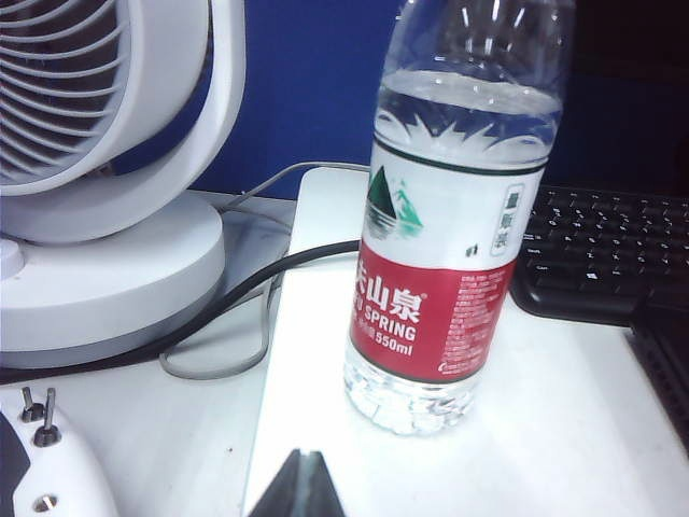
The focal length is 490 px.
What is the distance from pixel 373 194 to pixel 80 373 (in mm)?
202

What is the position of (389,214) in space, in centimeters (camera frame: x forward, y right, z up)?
(14.7, 1.1, 1.4)

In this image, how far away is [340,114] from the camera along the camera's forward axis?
46.3 centimetres

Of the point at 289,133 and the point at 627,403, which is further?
the point at 289,133

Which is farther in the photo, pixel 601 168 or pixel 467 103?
pixel 601 168

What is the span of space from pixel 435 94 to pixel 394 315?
6.9 cm

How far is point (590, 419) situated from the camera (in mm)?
213

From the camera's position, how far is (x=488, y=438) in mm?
195

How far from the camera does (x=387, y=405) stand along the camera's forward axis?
0.594ft

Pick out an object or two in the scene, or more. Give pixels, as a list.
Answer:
- water bottle [447, 215]
- white fan [98, 173]

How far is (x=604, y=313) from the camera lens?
0.925 feet

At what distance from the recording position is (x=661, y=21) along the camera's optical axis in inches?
13.46

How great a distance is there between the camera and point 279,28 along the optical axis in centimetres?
42.1

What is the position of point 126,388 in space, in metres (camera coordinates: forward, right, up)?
(0.253, -0.117, -0.066)

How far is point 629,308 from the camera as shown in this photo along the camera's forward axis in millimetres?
282

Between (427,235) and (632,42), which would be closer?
(427,235)

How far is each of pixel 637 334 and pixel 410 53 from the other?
0.716 ft

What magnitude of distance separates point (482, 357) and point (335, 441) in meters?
0.06
